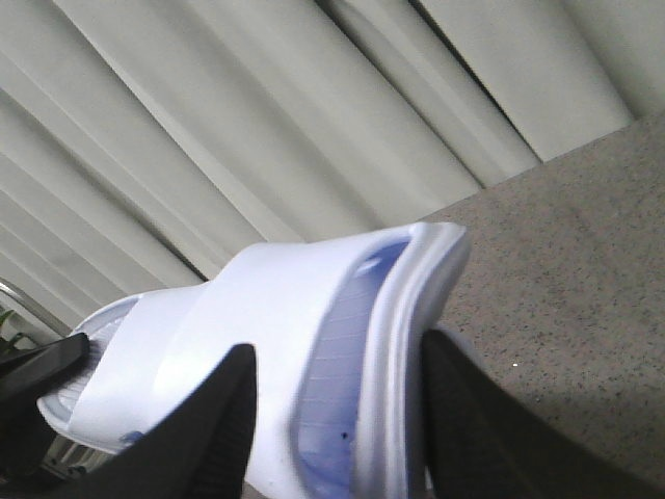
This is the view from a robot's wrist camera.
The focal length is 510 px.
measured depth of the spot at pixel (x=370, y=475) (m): 0.101
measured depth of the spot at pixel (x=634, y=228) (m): 0.393
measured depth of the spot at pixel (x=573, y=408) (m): 0.313
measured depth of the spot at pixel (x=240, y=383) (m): 0.097
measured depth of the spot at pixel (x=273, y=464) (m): 0.132
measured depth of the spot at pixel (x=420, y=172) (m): 0.631
